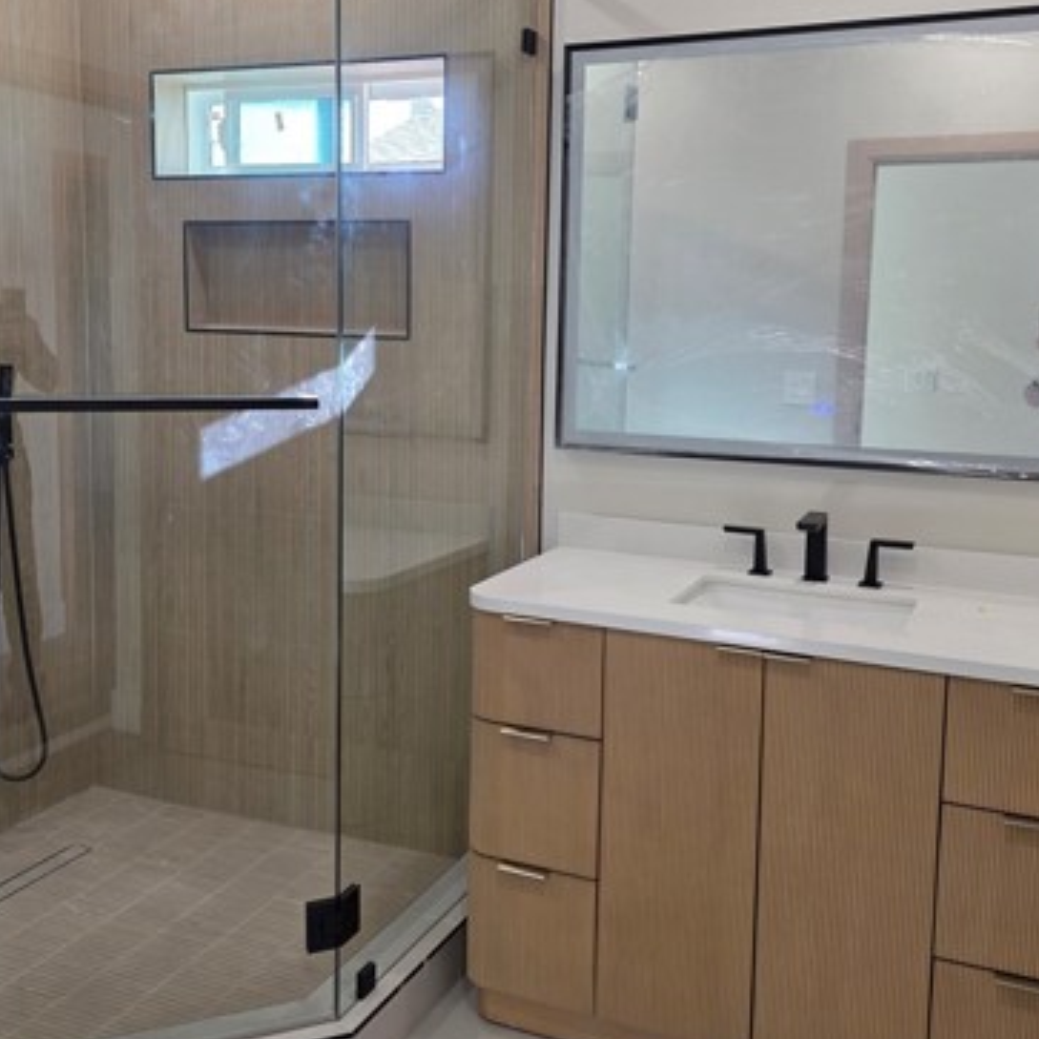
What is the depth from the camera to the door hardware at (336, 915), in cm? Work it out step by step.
Opposite edges: (359, 885), (307, 953)
Real size across the view ≈ 15.6 cm
Size in pixels = √((359 - 307)² + (953 - 885)²) = 86 px
Focal length ≈ 1220 px
Distance from the camera = focal length × real size / size in pixels = 1220 × 15.6 / 86 = 221.3 cm
